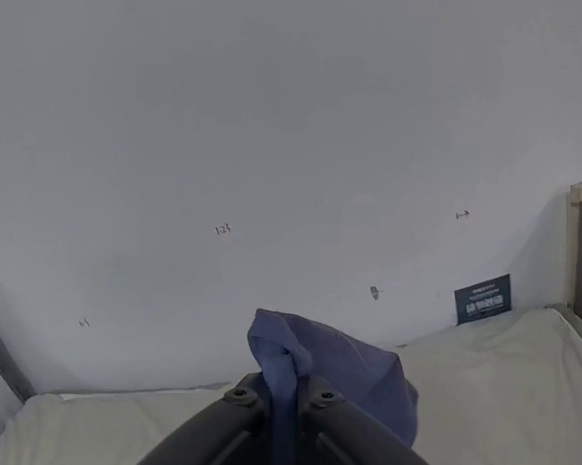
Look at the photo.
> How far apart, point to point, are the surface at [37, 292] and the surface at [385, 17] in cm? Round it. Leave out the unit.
141
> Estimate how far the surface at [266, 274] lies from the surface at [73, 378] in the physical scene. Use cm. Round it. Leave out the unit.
101
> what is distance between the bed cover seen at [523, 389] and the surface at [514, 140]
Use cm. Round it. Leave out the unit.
60
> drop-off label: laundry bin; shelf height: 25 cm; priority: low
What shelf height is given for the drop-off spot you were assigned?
25 cm
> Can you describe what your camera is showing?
My gripper is at a piece of bluish-purple cloth above a pale, cloth-covered surface, with a plain wall behind that has a few small marks on it and a dark card with light print leaning near the right side.
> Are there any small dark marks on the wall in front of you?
Yes, a few small dark marks are scattered across the wall.
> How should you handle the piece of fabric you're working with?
Keep a firm grip on a fold of it and lift slowly so that it doesn't slip or snag.
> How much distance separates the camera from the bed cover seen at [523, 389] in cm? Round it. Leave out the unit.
62
